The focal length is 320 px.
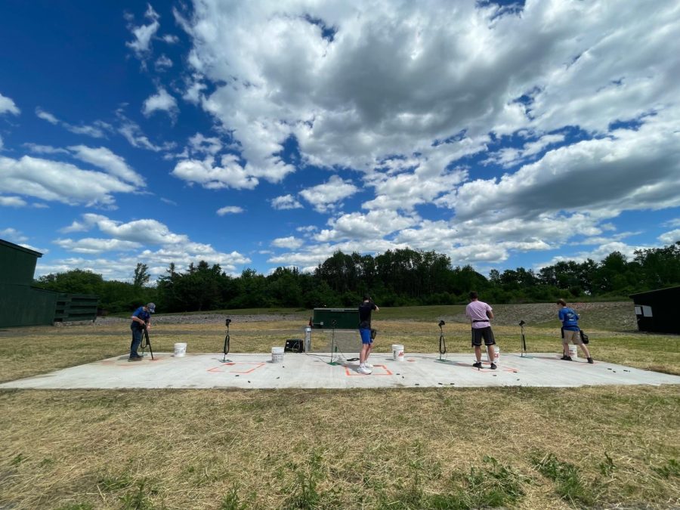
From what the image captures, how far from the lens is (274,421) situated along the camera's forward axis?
4.31 metres

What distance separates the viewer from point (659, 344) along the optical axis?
13750mm

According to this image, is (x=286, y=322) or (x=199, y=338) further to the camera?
(x=286, y=322)

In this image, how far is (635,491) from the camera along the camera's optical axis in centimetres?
276

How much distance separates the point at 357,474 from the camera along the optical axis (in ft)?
9.96

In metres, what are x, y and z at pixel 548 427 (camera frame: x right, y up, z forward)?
(2.73, -2.25, 4.14)

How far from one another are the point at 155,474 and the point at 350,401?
9.58ft

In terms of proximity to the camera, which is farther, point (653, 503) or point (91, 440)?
point (91, 440)

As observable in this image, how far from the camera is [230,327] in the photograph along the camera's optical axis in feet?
83.7

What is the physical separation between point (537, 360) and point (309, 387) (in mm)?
7126

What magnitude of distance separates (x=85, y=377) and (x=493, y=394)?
27.4ft

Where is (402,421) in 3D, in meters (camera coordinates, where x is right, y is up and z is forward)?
(0.85, -2.27, 4.33)

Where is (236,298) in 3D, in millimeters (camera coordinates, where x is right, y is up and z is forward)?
(-24664, -10480, 75750)

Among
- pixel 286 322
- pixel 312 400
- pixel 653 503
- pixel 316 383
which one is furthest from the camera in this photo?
pixel 286 322

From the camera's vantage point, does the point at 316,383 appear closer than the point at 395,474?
No

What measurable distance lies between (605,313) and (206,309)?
233ft

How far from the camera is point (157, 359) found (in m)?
9.30

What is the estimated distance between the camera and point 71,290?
74.8m

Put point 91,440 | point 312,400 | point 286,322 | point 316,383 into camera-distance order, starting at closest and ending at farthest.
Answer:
1. point 91,440
2. point 312,400
3. point 316,383
4. point 286,322

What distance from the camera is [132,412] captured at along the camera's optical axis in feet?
15.3

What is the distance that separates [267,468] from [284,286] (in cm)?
7487

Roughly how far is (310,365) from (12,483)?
236 inches

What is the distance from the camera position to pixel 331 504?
2.60 m
